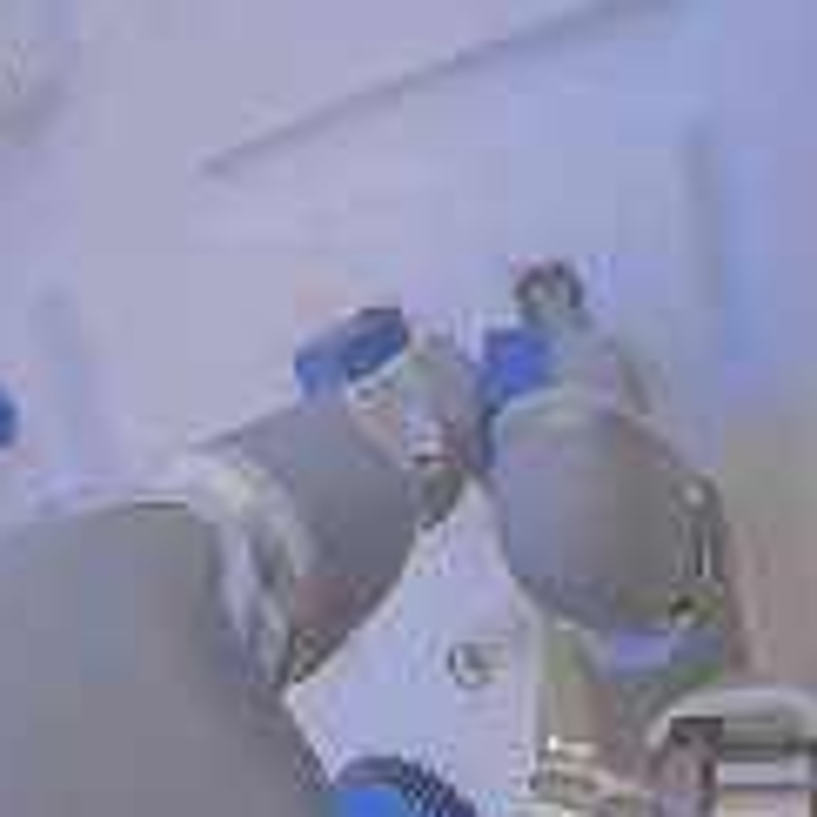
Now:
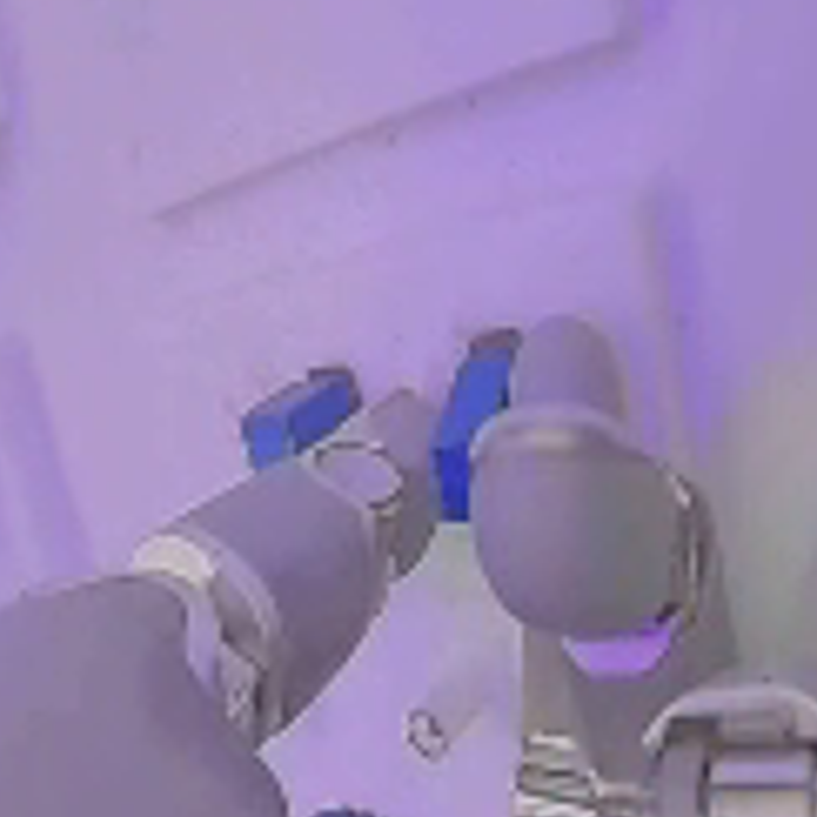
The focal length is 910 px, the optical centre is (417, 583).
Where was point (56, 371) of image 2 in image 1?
[103, 324]
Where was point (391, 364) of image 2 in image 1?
[439, 305]
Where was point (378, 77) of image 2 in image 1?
[432, 27]
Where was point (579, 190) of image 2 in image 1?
[625, 136]
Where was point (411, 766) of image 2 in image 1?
[451, 700]
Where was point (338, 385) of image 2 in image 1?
[387, 323]
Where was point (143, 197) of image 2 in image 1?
[196, 147]
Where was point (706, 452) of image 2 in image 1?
[746, 389]
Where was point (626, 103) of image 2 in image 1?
[671, 53]
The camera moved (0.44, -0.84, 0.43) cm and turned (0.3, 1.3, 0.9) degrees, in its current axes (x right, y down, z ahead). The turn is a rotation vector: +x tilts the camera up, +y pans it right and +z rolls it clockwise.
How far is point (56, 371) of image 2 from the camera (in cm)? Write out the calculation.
Match in image 1: (103, 324)
Lens distortion: too large to triangulate
Depth ≈ 22.1 cm
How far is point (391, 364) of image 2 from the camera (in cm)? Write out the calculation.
Match in image 1: (439, 305)
Lens distortion: too large to triangulate
Depth ≈ 15.7 cm
